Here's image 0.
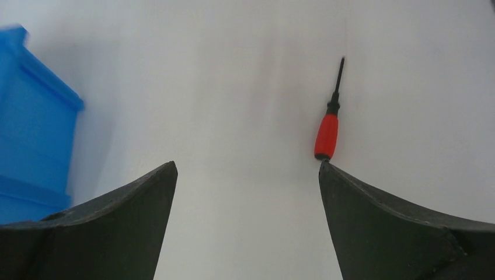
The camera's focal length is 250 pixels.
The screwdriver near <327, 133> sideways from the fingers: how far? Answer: Right by 0.091 metres
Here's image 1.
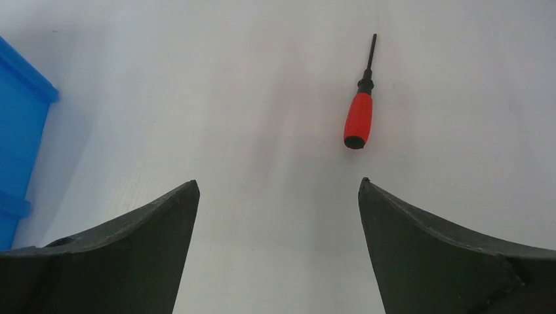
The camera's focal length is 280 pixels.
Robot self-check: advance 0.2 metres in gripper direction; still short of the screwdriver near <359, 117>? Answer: No
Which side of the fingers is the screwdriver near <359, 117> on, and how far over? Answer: Right by 0.073 metres
